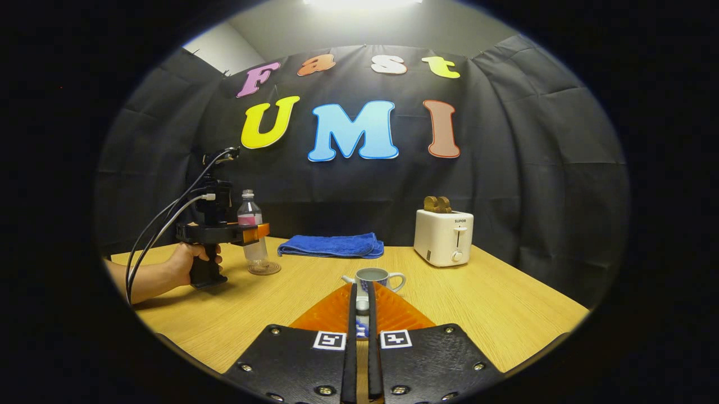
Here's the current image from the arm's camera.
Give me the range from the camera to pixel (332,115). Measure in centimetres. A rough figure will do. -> 68
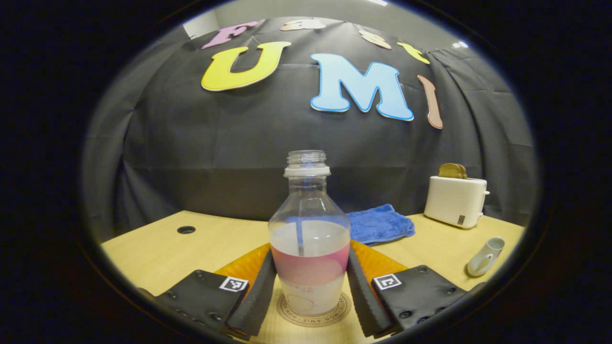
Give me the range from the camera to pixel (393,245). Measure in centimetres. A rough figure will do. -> 29
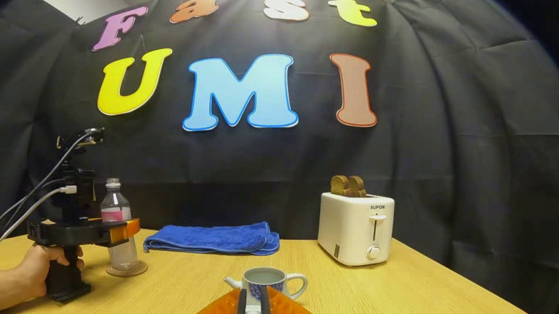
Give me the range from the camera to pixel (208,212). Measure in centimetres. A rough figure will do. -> 66
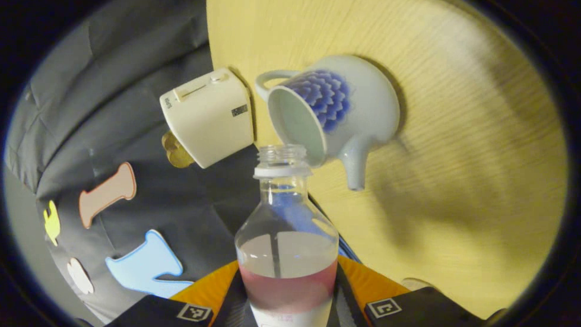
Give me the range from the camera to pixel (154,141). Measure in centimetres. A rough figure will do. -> 52
